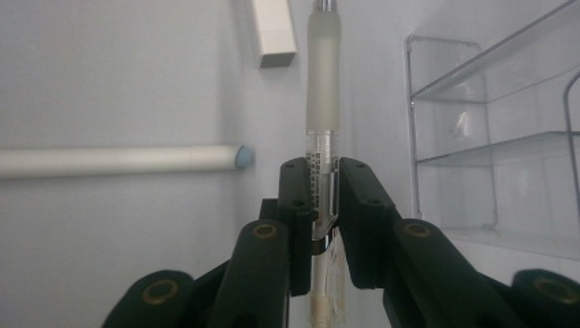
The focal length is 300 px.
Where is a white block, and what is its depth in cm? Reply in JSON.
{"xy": [274, 32], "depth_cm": 14.7}
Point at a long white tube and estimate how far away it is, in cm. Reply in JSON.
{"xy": [123, 160], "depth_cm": 13.5}
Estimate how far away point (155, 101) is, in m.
0.151
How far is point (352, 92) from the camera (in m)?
0.176
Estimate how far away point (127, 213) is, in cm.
14.2
